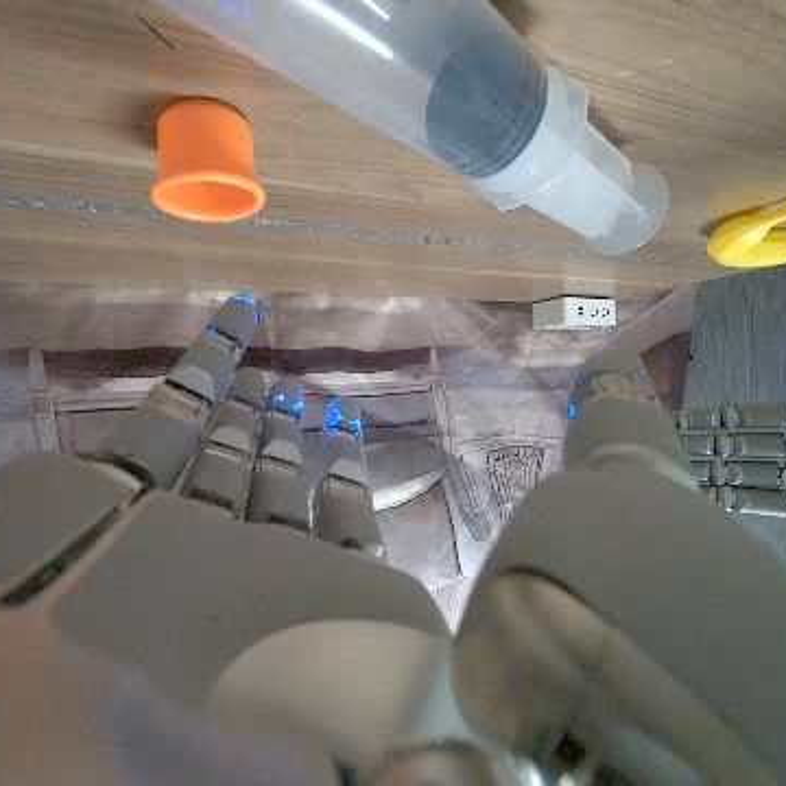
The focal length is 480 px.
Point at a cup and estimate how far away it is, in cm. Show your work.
Position in the image: (206, 162)
Opposite edges: (158, 160), (252, 160)
Size in the image = 252 − 158 = 94 px
Real size ≈ 4.6 cm
Distance from the camera = focal length × real size ÷ size in the image = 480 × 4.6 ÷ 94 = 23.5 cm
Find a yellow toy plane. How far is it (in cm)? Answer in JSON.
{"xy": [760, 230], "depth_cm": 45.9}
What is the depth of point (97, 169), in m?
0.307
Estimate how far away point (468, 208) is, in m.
0.415
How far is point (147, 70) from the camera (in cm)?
21.8
